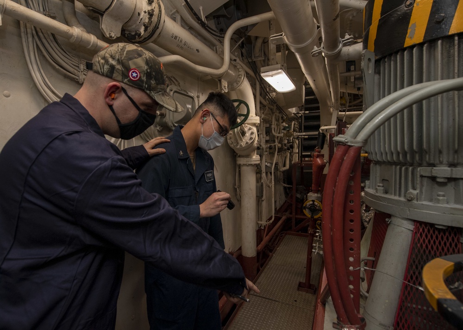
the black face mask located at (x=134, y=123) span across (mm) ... 153
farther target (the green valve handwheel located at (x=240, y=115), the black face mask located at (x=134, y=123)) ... green valve handwheel
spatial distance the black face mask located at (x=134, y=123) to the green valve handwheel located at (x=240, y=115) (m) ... 1.240
